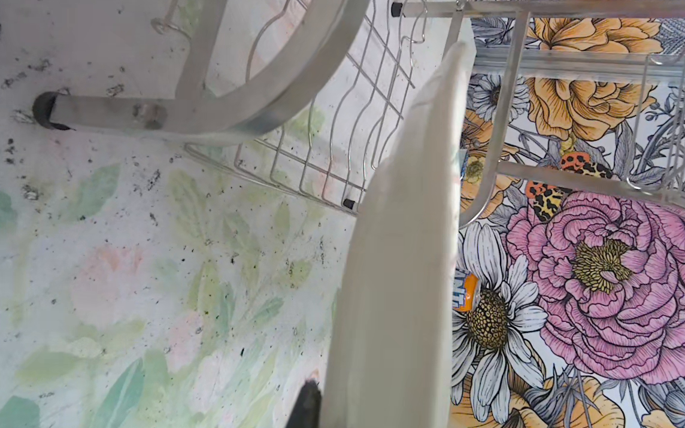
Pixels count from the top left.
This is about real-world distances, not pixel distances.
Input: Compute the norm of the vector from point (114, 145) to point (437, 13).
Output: About 14.3 inches apart.
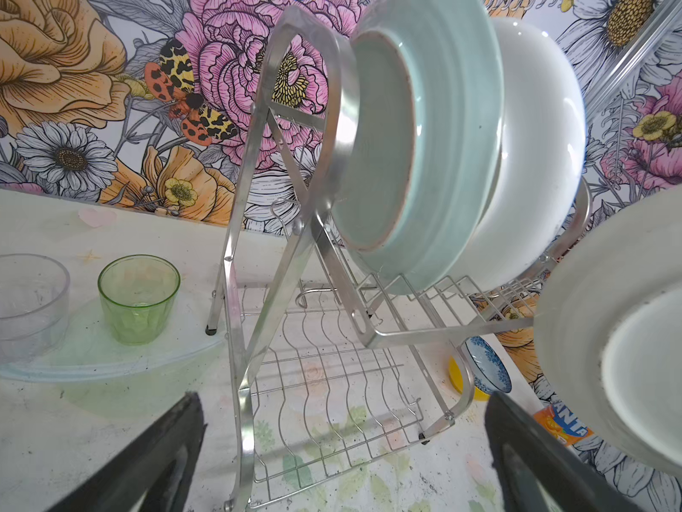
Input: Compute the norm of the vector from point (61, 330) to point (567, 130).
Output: About 20.6 inches apart.
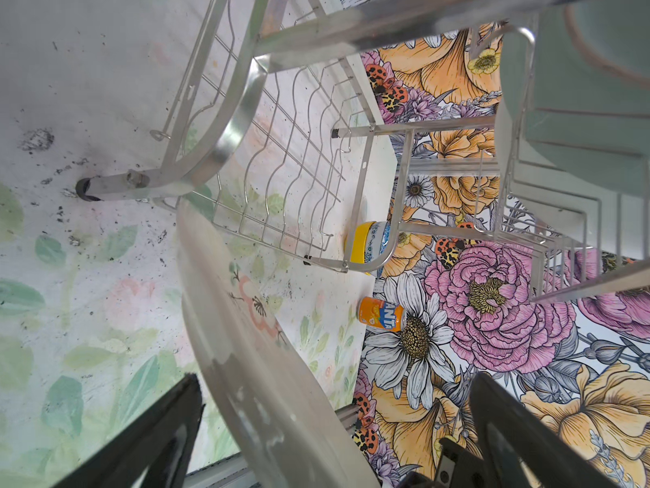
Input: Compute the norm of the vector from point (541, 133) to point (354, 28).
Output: About 4.2 inches apart.
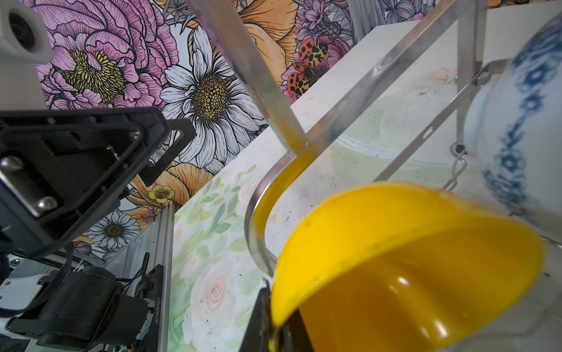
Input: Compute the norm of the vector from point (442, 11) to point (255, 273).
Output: About 11.7 inches apart.
